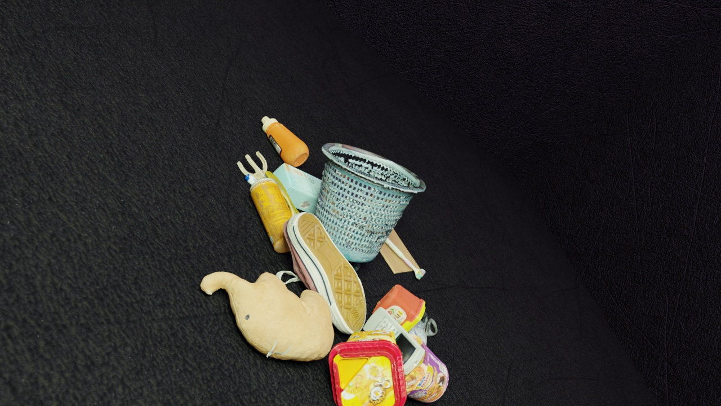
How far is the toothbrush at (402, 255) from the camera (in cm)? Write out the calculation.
Edge pixels: (388, 235), (421, 278)
Actual size across the view ≈ 13.9 cm
Size in pixels = √((421 - 388)² + (278 - 235)²) = 54 px
Focal length ≈ 520 px
Distance = focal length × actual size / size in pixels = 520 × 13.9 / 54 = 133.9 cm
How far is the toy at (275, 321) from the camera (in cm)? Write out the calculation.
Edge pixels: (200, 287), (333, 341)
Actual size across the view ≈ 22.1 cm
Size in pixels = √((333 - 200)² + (341 - 287)²) = 144 px
Distance = focal length × actual size / size in pixels = 520 × 22.1 / 144 = 79.8 cm
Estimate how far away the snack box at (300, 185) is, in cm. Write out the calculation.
Edge pixels: (273, 172), (319, 194)
Actual size across the view ≈ 11.3 cm
Size in pixels = √((319 - 273)² + (194 - 172)²) = 51 px
Distance = focal length × actual size / size in pixels = 520 × 11.3 / 51 = 115.2 cm
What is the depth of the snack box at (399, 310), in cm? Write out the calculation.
Edge pixels: (382, 297), (422, 319)
Actual size across the view ≈ 9.3 cm
Size in pixels = √((422 - 382)² + (319 - 297)²) = 46 px
Distance = focal length × actual size / size in pixels = 520 × 9.3 / 46 = 105.1 cm
